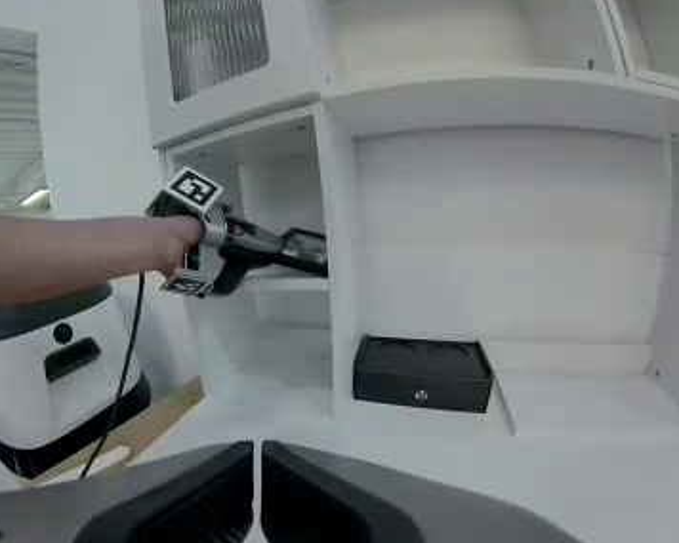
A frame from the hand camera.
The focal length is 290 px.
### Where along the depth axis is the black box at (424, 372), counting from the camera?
500 mm

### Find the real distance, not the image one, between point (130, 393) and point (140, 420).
213 mm

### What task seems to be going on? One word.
Reaching

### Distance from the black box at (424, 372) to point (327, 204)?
331 mm

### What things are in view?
A white shelving unit, a black box, an arm holding a gripper with square markers, a cable, and a white and black object at the left are in view.

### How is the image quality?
The image is evenly lit but somewhat soft and low in detail.

